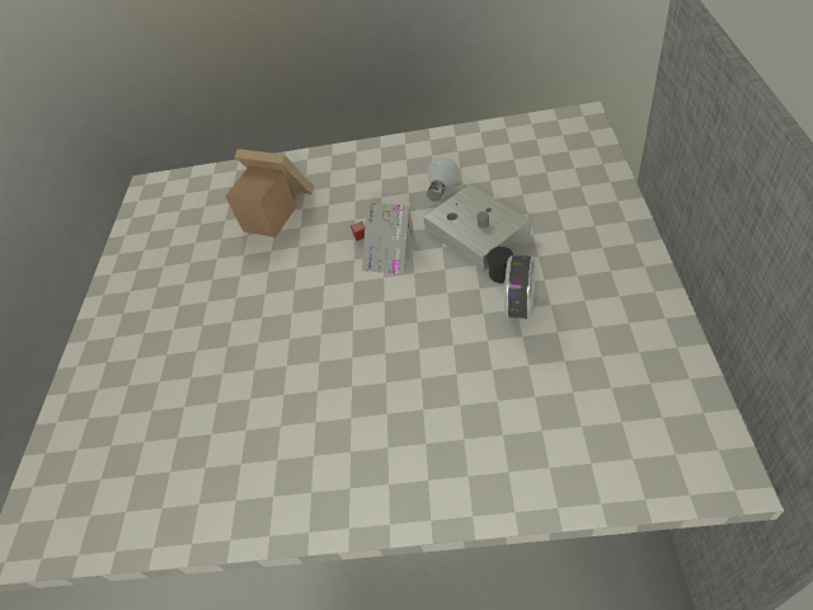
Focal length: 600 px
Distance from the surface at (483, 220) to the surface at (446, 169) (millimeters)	140
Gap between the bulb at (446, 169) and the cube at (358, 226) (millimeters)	115
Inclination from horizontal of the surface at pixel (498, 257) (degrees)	1
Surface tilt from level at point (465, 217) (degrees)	0
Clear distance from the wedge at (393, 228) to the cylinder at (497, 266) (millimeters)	129
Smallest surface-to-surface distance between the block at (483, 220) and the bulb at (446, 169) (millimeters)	17
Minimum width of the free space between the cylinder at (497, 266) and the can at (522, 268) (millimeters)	8
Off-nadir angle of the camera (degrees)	40
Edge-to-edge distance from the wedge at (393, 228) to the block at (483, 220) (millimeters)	23
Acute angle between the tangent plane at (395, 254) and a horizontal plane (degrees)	43
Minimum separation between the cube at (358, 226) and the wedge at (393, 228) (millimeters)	11
